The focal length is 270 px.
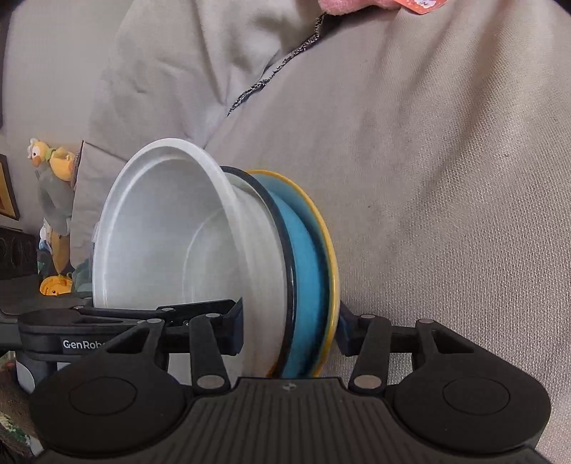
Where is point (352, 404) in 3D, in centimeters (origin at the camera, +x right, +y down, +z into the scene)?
(1.3, 3.5, 4.9)

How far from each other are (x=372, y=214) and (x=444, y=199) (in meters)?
0.047

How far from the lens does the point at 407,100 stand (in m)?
0.155

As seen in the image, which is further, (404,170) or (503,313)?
(404,170)

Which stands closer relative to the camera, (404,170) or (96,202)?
(404,170)

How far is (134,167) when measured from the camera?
123mm

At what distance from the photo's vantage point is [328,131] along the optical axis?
210 millimetres

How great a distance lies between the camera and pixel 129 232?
13.7 centimetres

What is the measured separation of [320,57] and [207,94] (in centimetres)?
23.2

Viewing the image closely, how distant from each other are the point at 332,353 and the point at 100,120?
2.000ft

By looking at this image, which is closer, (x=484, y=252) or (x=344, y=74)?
(x=484, y=252)

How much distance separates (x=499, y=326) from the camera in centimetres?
9.0

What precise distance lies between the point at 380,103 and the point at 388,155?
0.049 metres

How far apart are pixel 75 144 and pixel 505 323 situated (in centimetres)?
115.2

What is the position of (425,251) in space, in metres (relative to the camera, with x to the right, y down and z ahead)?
(0.071, 0.005, 0.128)

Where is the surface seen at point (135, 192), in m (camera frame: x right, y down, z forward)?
(-0.087, -0.028, 0.131)

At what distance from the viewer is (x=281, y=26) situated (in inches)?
11.22

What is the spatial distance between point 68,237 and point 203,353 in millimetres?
1376

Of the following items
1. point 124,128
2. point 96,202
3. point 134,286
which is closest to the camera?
point 134,286

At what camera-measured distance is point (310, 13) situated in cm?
26.2

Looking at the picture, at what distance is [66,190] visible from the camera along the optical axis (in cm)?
76.2

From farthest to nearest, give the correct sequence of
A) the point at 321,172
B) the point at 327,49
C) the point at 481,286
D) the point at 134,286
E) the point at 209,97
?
the point at 209,97, the point at 327,49, the point at 321,172, the point at 134,286, the point at 481,286

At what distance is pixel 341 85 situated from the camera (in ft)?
0.700
